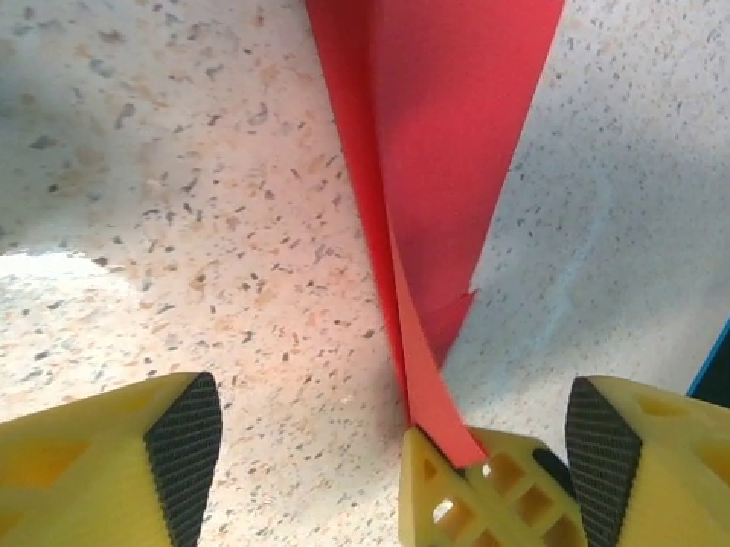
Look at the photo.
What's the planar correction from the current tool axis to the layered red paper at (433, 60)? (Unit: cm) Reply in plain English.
Aligning the claw with the layered red paper at (433, 60) in the gripper's own frame takes 0.9 cm right and 3.5 cm up.
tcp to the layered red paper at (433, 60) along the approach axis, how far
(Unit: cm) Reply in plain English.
Counting only the direction the gripper points, the layered red paper at (433, 60) is ahead of the jaw tips by 7.4 cm.
